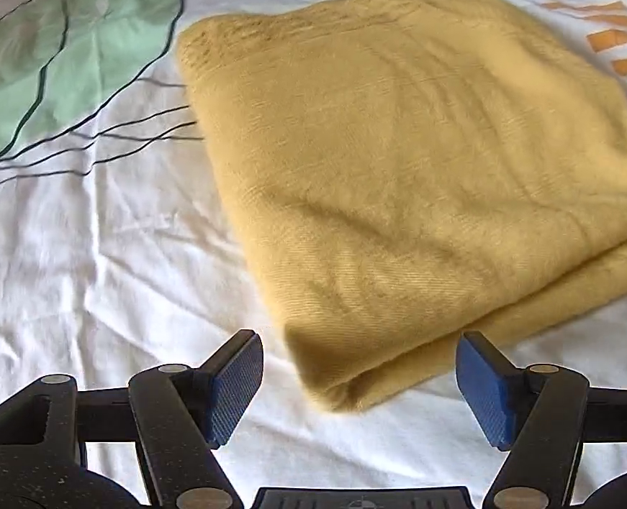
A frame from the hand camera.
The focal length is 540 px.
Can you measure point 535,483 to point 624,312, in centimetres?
Approx. 14.2cm
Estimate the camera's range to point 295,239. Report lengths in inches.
Approx. 7.0in
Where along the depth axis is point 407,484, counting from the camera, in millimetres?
Approx. 140mm
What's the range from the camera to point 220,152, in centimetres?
Approx. 21.1cm
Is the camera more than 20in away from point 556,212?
No
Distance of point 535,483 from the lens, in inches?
Approx. 2.5in
